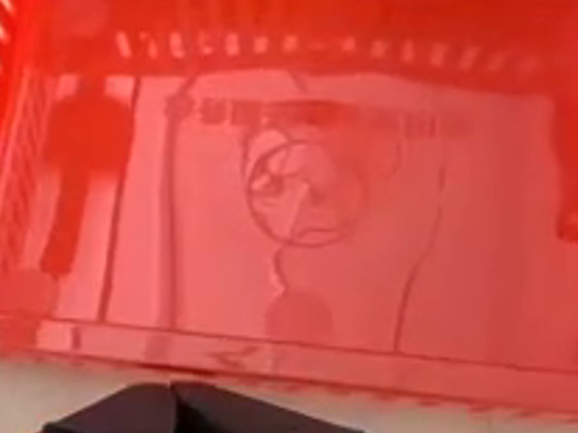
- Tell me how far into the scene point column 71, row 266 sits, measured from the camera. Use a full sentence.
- The image puts point column 71, row 266 at a depth of 30.6cm.
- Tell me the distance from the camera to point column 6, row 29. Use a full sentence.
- The distance from the camera to point column 6, row 29 is 32.9cm.
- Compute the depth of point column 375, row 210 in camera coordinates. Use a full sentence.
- The camera sees point column 375, row 210 at a depth of 32.0cm.
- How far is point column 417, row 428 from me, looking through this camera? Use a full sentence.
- The distance between the lens and point column 417, row 428 is 29.1cm.
